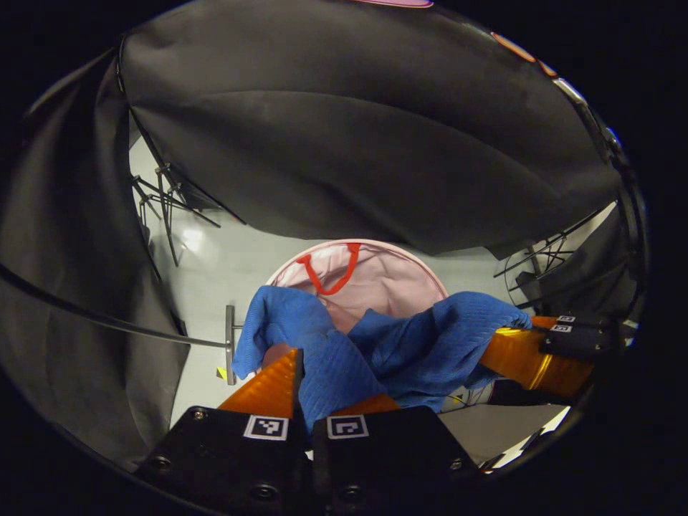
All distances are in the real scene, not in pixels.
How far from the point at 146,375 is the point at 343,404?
837 millimetres

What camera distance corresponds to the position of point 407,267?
42.1 centimetres

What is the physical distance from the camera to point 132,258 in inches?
19.07

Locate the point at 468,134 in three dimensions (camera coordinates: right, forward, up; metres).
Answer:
(0.266, 0.352, 0.280)

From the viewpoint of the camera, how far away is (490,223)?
0.591 metres

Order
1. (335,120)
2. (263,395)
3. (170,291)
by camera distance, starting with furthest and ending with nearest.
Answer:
(170,291) > (335,120) > (263,395)

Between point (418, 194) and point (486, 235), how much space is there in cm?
29.1

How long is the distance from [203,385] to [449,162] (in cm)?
121.9

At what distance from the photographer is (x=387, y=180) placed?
535mm

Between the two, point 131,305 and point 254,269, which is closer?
point 131,305

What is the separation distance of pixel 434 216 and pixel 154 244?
1.147 meters

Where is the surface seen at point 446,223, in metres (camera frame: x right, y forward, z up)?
(0.324, 0.660, 0.122)

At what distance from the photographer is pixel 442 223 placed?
67.0cm

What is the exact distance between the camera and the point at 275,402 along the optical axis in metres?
0.084

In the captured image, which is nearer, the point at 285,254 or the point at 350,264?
the point at 350,264

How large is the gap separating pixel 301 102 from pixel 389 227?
1.722ft

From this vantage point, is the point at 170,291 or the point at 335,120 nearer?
the point at 335,120

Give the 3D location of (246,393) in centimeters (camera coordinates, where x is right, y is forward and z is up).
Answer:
(-4.5, 8.7, -7.7)

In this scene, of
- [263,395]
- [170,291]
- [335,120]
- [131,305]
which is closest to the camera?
[263,395]

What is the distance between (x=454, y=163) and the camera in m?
0.438

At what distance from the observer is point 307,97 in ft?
1.037

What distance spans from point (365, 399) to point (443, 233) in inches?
28.00

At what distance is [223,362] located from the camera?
29.80 inches
